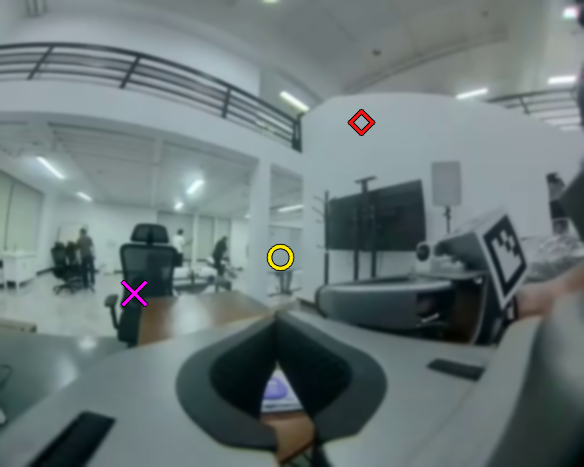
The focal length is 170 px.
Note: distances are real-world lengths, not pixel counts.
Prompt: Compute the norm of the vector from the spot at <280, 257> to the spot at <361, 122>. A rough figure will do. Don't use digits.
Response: Two hundred sixty-nine centimetres

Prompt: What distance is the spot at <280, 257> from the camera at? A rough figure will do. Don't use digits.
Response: Three hundred twenty-nine centimetres

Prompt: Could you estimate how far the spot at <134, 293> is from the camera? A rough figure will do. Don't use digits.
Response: One hundred seven centimetres

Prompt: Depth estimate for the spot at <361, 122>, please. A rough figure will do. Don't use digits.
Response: Two hundred twenty-nine centimetres

